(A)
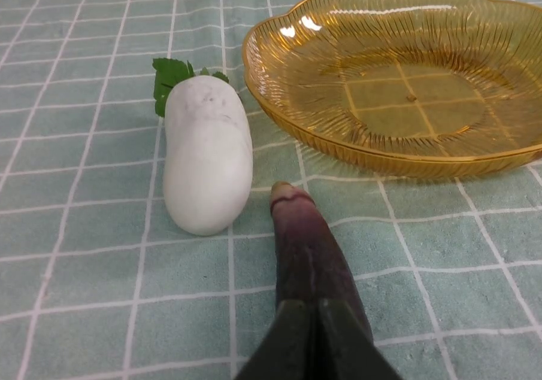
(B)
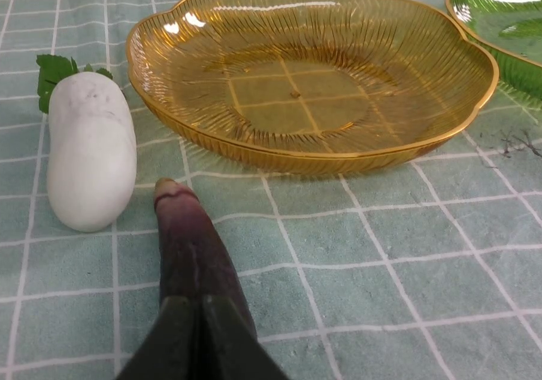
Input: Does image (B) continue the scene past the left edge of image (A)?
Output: No
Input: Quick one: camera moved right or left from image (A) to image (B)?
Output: Right
